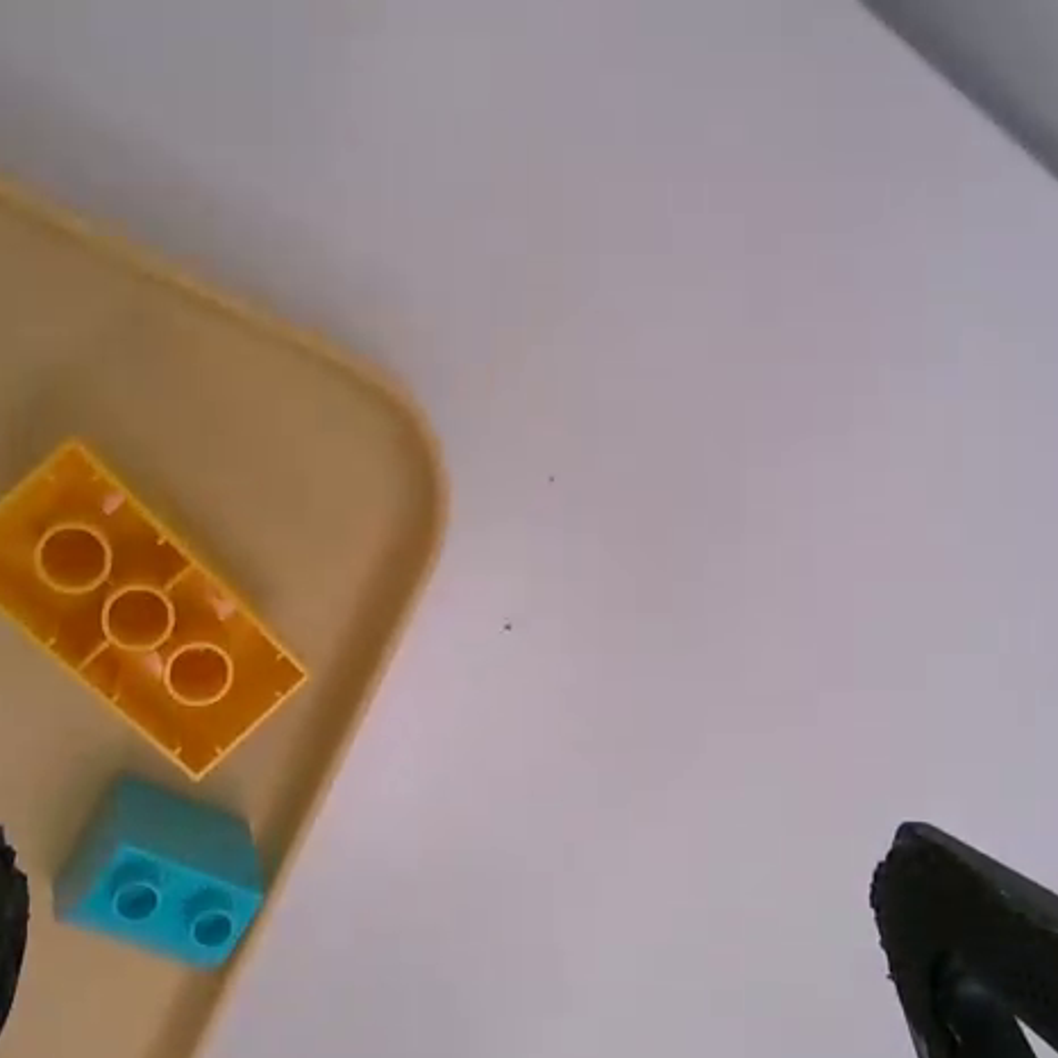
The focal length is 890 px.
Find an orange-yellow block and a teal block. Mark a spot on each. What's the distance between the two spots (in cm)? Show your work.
Orange-yellow block: at (135, 609), depth ≈ 17.1 cm
Teal block: at (164, 868), depth ≈ 17.5 cm
Difference across the image ≈ 5.2 cm
Depth difference = 17.5 - 17.1 = 0.4 cm
Total distance = √(difference across the image² + depth difference²) = √(5.2² + 0.4²) = 5.2 cm
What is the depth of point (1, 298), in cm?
16.8
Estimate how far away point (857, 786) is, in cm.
26.3
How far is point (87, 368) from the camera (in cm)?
17.5
